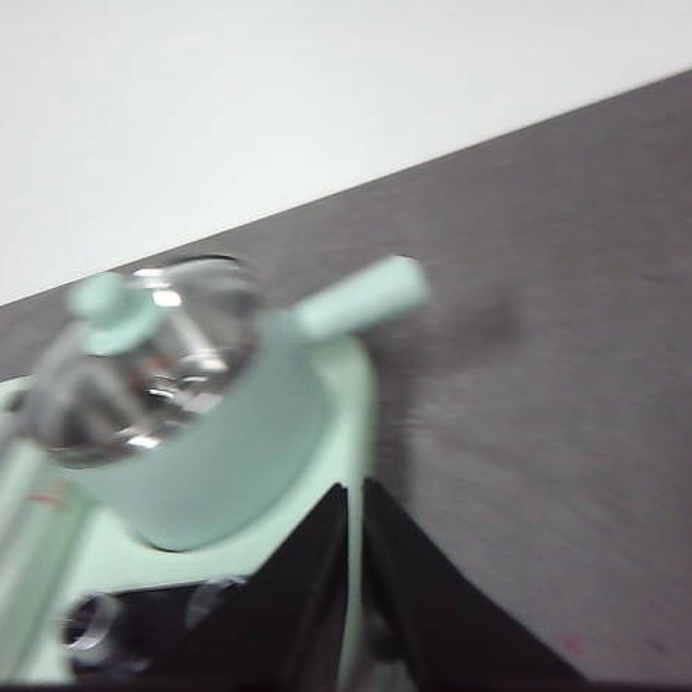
Horizontally, the lid at (160, 338) is offset from the gripper to the left.
Projected onto the approach axis, the distance from the fingertips to the lid at (160, 338) comes to 0.234 m.
